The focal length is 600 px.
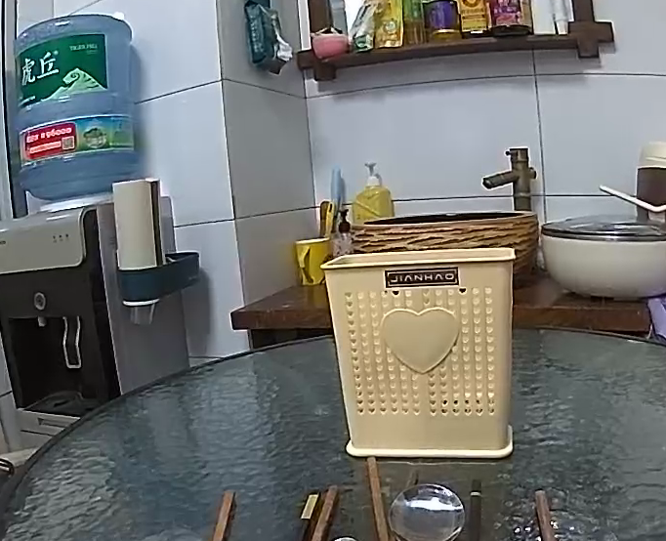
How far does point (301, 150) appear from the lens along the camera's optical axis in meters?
1.534

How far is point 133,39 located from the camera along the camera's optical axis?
1.277m

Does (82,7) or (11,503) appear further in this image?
(82,7)

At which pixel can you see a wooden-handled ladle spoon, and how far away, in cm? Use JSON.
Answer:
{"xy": [426, 520], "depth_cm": 33.1}

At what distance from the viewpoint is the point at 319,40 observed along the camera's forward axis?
1.430 metres

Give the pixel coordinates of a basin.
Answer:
(450, 236)

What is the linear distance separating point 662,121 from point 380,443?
119.3 cm

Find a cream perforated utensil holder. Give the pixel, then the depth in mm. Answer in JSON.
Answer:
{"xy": [423, 355], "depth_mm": 442}

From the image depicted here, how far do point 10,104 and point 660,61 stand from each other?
1.528 m

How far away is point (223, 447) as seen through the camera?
515 mm

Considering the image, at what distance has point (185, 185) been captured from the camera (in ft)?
4.196

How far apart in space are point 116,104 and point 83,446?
2.739 ft

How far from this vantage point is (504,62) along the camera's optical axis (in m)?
1.376

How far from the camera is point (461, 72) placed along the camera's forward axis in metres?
1.418

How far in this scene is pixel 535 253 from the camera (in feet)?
3.805

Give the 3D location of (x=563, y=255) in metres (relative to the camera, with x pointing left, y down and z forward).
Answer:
(-0.400, -0.037, 0.999)

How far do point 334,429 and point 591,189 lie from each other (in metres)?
1.069

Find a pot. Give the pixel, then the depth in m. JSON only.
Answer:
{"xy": [616, 256], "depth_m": 0.926}

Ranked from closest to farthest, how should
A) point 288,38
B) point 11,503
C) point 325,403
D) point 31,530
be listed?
1. point 31,530
2. point 11,503
3. point 325,403
4. point 288,38

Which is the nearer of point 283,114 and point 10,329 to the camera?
point 10,329

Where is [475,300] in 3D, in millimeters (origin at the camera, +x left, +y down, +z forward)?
(-102, 20, 424)
